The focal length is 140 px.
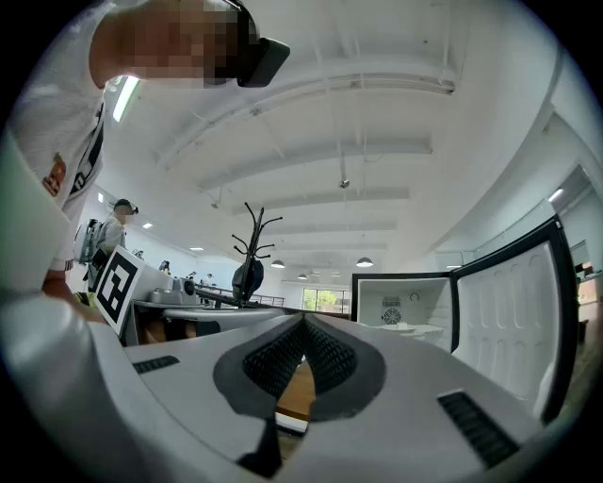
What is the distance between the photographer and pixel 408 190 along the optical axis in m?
3.647

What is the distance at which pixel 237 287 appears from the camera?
3.588 feet

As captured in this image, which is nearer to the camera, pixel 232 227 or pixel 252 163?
pixel 252 163

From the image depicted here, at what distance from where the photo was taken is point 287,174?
3.762 metres

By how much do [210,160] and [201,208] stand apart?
2.443 meters

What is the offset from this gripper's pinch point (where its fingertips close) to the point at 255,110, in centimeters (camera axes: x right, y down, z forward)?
(-86.6, -245.8, 193.1)

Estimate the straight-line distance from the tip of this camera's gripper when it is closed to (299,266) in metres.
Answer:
7.868

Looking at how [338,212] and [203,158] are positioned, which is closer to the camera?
[203,158]

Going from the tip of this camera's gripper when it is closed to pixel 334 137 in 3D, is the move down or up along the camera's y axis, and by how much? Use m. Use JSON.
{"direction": "up", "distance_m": 2.273}

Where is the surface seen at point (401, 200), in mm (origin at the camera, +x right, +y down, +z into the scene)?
(3197, -1282, 3973)

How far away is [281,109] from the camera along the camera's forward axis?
7.098 feet

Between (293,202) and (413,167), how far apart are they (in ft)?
12.350

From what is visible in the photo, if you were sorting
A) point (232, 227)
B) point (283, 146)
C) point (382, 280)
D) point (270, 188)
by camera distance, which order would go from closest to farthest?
point (382, 280) < point (283, 146) < point (270, 188) < point (232, 227)

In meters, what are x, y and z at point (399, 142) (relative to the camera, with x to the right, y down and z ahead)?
(2.136, -2.159, 2.440)

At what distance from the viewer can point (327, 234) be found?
6.153 m

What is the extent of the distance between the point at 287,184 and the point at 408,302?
13.621 feet

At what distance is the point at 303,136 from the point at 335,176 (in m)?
1.413

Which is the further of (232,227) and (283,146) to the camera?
(232,227)

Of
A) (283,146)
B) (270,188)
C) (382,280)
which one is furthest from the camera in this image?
(270,188)

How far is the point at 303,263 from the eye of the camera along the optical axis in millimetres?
7913

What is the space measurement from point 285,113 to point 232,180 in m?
2.463

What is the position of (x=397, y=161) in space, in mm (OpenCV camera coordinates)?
(2315, -1924, 2862)

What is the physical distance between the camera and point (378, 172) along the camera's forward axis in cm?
330.2

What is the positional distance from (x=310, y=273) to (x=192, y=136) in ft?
23.999

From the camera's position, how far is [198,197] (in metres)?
4.383

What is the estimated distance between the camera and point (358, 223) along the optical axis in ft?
17.839

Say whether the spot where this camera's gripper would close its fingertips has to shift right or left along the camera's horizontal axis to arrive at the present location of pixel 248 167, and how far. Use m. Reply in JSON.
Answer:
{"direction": "left", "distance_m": 1.500}
